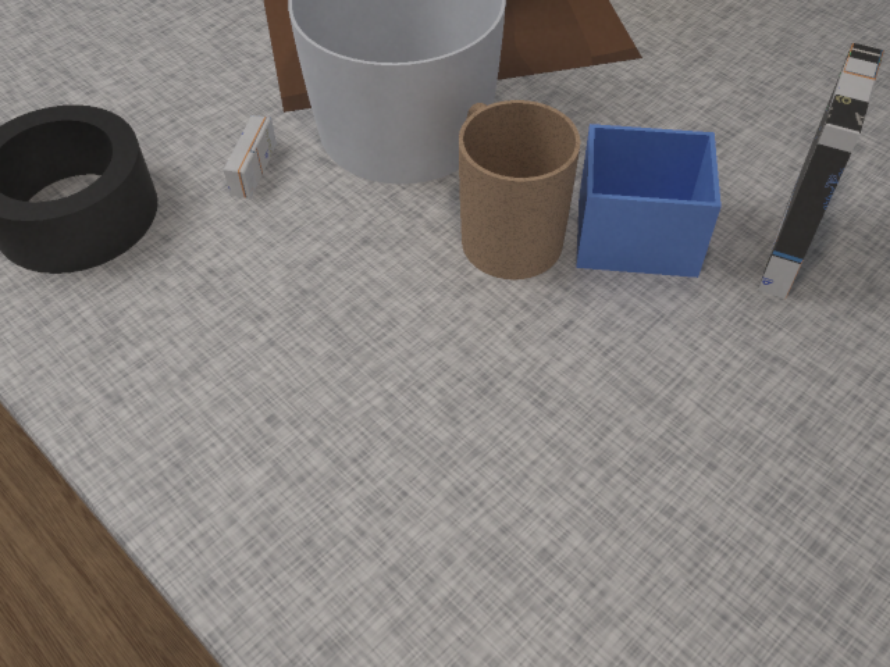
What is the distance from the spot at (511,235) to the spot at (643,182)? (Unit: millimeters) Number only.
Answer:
115
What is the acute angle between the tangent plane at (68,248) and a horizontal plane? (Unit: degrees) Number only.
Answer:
90
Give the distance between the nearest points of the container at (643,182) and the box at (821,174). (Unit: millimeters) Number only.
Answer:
37
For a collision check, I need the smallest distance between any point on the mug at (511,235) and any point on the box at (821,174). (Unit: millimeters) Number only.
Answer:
122
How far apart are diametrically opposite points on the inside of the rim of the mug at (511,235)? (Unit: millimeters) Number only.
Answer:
65
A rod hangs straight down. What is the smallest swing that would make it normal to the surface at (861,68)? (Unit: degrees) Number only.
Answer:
0
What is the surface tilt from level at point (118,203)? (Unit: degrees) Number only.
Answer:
90
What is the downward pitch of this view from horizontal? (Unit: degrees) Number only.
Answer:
53
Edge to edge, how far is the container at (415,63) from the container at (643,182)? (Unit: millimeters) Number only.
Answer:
75
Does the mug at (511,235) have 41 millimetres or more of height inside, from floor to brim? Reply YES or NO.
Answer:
YES.
